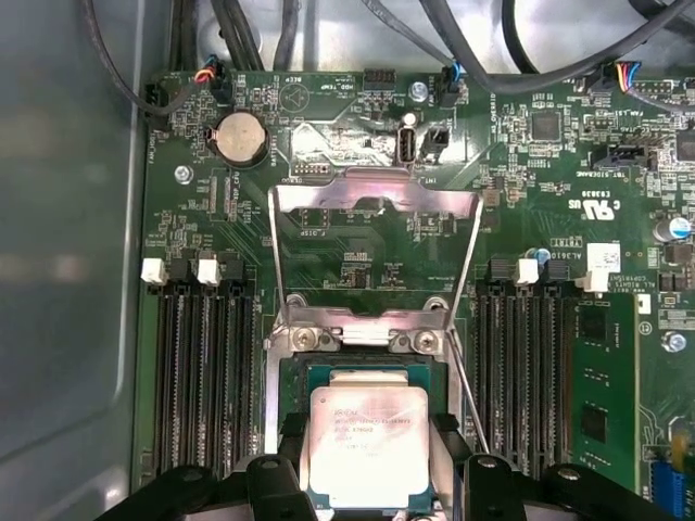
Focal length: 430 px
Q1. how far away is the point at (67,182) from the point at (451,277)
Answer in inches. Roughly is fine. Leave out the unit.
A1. 5

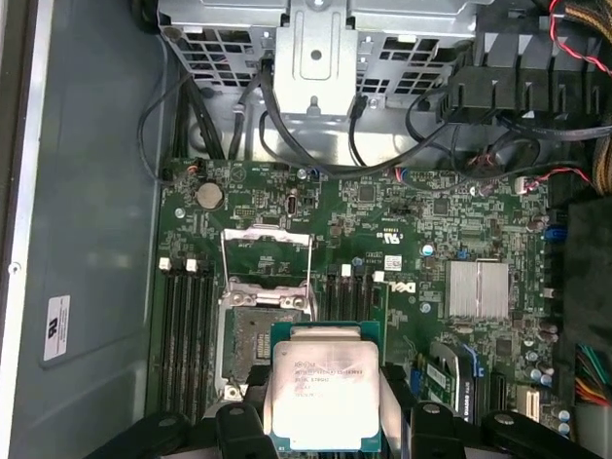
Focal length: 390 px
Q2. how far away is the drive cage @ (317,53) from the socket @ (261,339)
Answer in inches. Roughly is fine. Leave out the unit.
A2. 8

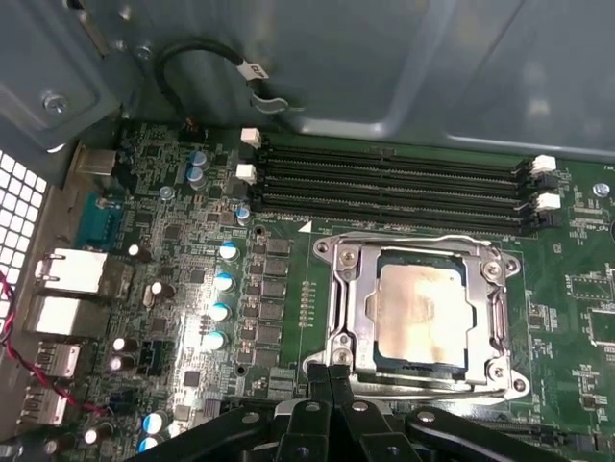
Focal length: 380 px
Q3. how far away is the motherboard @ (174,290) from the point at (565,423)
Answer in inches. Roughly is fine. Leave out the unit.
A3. 7

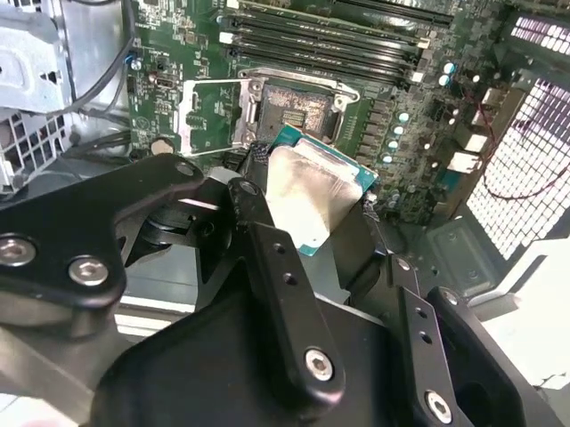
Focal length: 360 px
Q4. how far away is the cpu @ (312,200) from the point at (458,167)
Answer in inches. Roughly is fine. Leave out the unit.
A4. 8

